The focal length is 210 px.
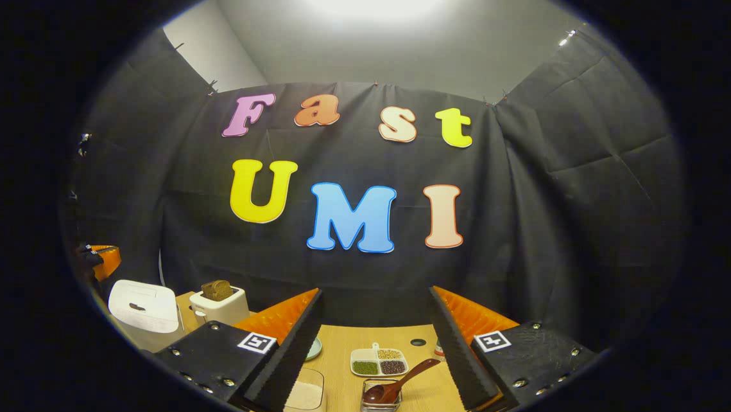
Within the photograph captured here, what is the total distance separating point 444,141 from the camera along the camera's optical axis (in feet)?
3.068

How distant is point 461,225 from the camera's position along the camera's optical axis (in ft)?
2.645

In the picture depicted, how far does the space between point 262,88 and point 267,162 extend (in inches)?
24.90

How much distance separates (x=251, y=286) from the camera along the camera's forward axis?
2.402ft

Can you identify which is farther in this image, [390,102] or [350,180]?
[390,102]

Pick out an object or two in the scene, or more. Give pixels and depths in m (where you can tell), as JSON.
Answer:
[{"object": "toaster", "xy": [223, 306], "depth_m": 0.409}, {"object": "wire chopstick holder", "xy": [379, 408]}, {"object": "wooden spoon", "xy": [399, 379]}, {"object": "white rice cooker", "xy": [144, 306]}]

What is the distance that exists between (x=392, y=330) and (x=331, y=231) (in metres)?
0.510

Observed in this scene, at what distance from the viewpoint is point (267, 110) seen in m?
0.907

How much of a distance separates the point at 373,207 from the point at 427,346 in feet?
2.076

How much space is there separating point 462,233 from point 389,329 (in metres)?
0.538

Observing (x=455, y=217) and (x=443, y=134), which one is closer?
(x=455, y=217)

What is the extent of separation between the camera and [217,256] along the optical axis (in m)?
0.745

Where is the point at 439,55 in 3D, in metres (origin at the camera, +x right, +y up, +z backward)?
(0.742, 1.760, -1.452)

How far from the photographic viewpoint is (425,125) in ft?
3.154

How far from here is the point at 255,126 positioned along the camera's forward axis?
34.63 inches

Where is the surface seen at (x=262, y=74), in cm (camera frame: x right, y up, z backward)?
(-146.8, 205.3, -201.6)

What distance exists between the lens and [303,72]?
199.1 cm
